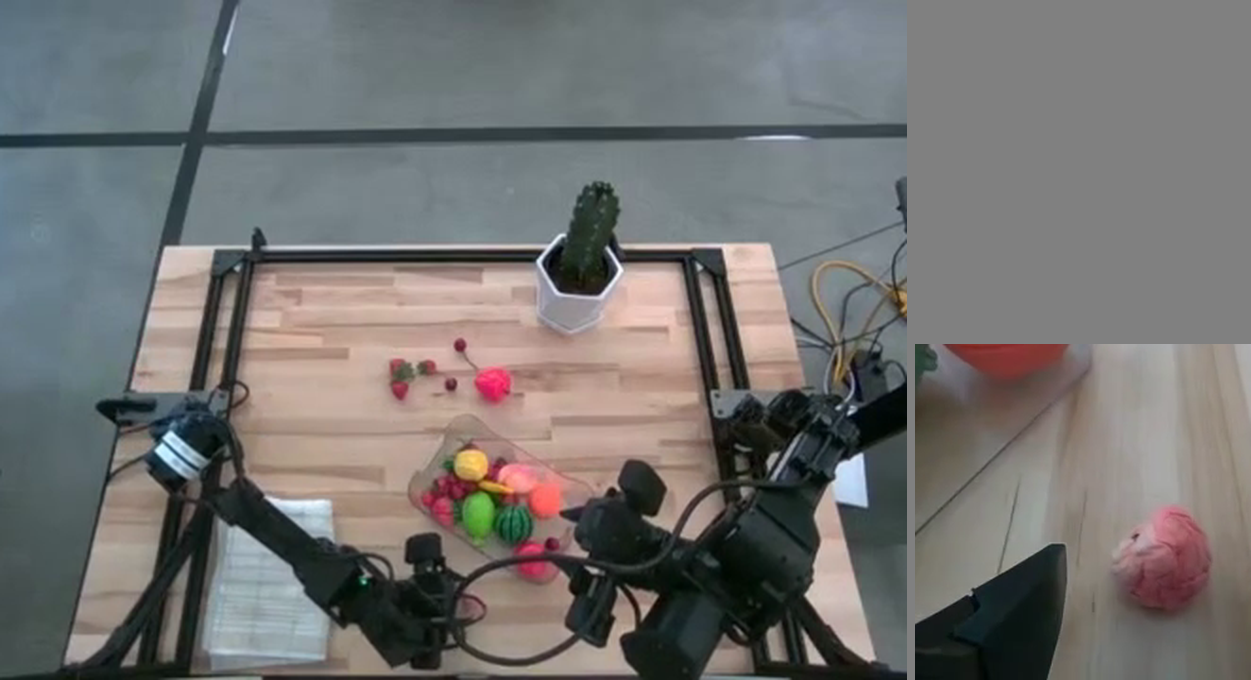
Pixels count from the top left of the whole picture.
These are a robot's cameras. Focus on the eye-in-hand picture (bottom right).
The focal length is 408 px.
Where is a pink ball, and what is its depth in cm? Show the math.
Location: (1161, 557)
Endpoints: (1128, 597), (1203, 529)
Apparent size = sqrt((1203 - 1128)^2 + (597 - 529)^2) = 101 px
Real size ≈ 2.9 cm
Depth = focal length * real size / apparent size = 408 * 2.9 / 101 = 11.7 cm
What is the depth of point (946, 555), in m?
0.128
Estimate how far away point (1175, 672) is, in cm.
10.9
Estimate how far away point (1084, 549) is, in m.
0.129
